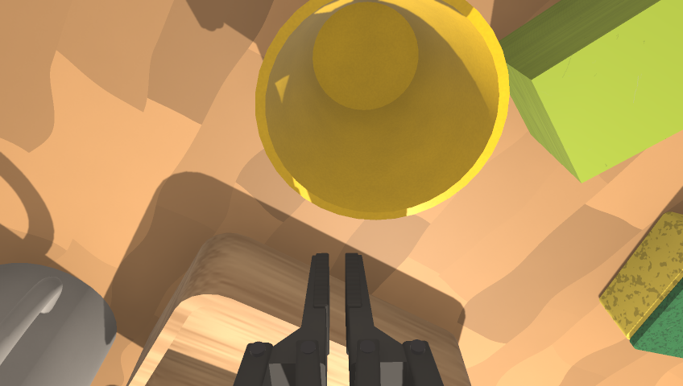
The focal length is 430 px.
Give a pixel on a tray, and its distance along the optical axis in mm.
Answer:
(267,301), 213 mm

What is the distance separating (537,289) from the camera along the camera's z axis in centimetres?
26.7

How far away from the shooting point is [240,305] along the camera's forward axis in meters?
0.203

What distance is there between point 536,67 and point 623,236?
148 millimetres

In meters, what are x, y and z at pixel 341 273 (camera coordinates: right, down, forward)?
(0.000, 0.048, 0.257)

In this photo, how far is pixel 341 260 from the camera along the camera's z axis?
0.828ft

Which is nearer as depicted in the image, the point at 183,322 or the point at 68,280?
the point at 183,322

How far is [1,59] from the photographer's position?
0.192 meters

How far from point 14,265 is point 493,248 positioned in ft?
0.896

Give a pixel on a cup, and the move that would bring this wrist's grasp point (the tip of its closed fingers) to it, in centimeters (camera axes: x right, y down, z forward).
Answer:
(382,103), offset (2.1, -7.6, 2.5)

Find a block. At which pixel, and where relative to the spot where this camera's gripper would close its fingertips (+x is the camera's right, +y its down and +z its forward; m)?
[598,79], offset (0.091, -0.074, -0.026)

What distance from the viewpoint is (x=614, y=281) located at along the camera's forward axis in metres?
0.260

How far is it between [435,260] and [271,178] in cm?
10.7

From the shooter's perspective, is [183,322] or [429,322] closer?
[183,322]

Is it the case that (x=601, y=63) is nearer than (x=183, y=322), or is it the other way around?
(x=601, y=63)

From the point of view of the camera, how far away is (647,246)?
24.3 cm

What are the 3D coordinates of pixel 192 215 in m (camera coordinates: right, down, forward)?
(-0.081, 0.012, 0.235)

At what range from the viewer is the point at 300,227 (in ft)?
0.788

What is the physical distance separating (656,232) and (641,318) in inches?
1.89

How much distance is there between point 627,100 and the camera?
15.5 centimetres
